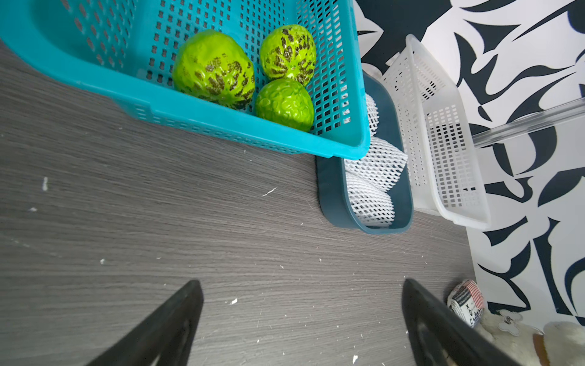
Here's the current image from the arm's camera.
1. Vertically, in the tool's frame, how far is it from the tool tip's line to the bare custard apple at (214, 67)?
up by 0.087 m
2. How far should I advance the hand so its fingertips are level with the dark blue tray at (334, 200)?
0.162 m
3. Is the dark blue tray on the gripper's right or left side?
right
4. How far should you strafe to line up with the bare custard apple at (214, 67)?
left by 0.072 m
5. Is the teal basket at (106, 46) left or right of the robot hand?
left
6. How far forward of the tool tip is the teal basket, along the tool axis?
0.120 m
7. Up or down, and how much, to bring the fingers in line with the teal basket in the wrist camera picture?
up by 0.101 m
